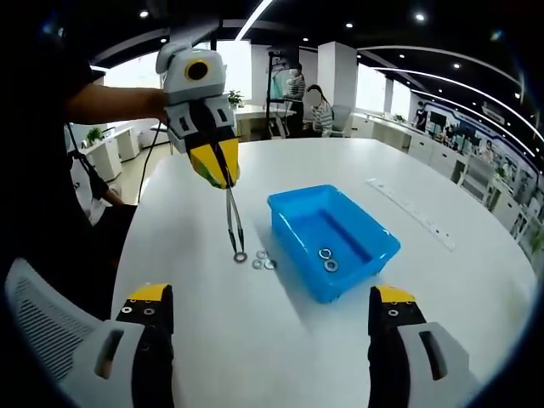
Tell me how far it is between the container at (374, 246) and point (195, 216).
approximately 30.2 centimeters
Farther one, point (267, 362) or the container at (374, 246)?
the container at (374, 246)
Distance of point (257, 192) from the lens?
approximately 38.0 centimeters
Could you estimate how far point (312, 128) is from the camera?
approximately 206.0 centimeters
What's the range from the camera to point (343, 218)?
approximately 27.7 centimeters
Based on this photo, what's the distance between point (315, 219) and point (257, 192)?
approximately 14.1 centimeters
